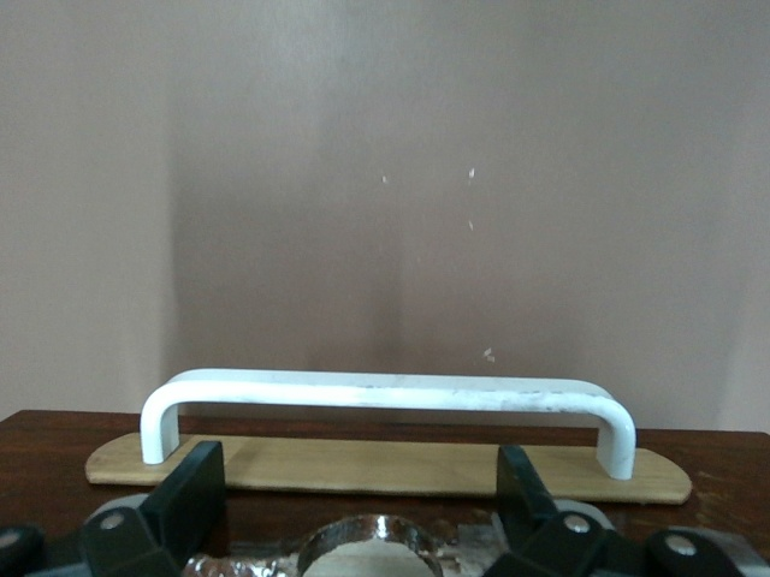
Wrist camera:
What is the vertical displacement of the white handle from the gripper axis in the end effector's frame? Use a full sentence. For the arm to point straight at the white handle, its up/down shift in the gripper's own frame is 2.9 cm up.
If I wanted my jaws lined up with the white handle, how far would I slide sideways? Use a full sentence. Relative to the jaws, the side-to-side position of the white handle is 5.6 cm left.
